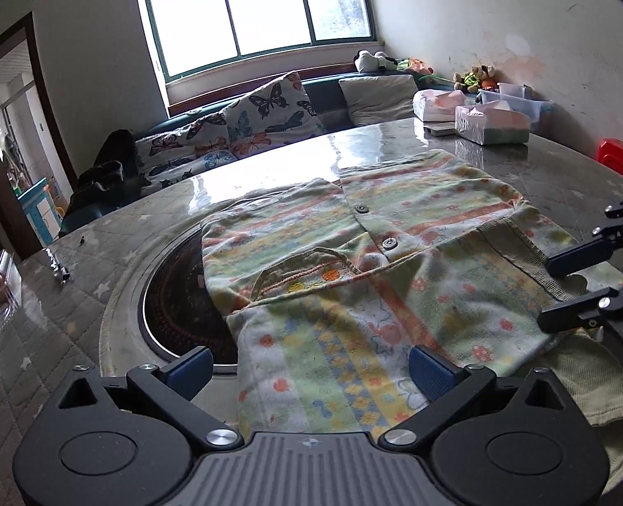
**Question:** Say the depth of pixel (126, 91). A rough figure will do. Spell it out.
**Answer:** Five feet.

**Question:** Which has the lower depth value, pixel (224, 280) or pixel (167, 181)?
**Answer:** Pixel (224, 280).

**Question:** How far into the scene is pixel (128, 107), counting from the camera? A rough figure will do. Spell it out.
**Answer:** Five feet.

